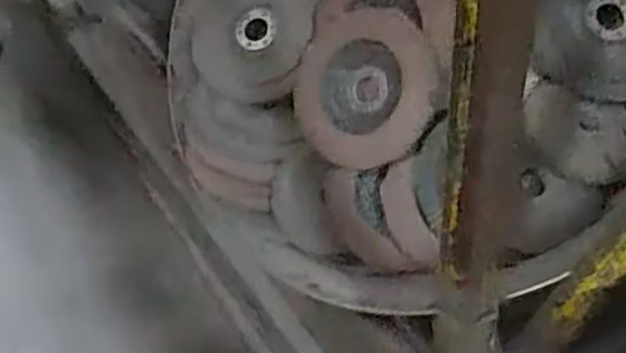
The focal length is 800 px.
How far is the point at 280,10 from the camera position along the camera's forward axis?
0.544 meters

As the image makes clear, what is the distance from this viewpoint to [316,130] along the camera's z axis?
19.90 inches

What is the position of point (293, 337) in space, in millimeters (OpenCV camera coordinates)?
(-18, 147, 737)

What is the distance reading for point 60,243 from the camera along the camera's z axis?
822 mm

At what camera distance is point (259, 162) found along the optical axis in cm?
51.4

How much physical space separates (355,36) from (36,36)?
23.90 inches

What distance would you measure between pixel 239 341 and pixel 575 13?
1.415 feet

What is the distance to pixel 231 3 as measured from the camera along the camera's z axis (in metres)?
0.573

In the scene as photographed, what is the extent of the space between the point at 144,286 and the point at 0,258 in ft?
0.502

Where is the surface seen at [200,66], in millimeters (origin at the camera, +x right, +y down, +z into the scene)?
(-78, -76, 561)

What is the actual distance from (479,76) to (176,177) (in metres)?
0.664

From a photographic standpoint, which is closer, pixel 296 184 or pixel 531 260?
pixel 531 260

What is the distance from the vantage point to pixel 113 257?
0.807 meters

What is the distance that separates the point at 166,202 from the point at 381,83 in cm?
40.4

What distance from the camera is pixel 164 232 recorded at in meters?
0.813

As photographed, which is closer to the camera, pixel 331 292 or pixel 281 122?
pixel 331 292

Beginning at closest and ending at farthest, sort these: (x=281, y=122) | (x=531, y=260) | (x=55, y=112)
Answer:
(x=531, y=260) → (x=281, y=122) → (x=55, y=112)

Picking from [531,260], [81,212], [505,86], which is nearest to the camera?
[505,86]

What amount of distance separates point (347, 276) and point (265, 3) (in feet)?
0.650

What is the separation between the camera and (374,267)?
497 millimetres

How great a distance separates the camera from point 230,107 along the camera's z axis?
52.7cm

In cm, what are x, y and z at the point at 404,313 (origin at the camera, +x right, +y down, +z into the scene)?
(5.0, 7.5, 44.0)

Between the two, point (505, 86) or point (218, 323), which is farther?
point (218, 323)
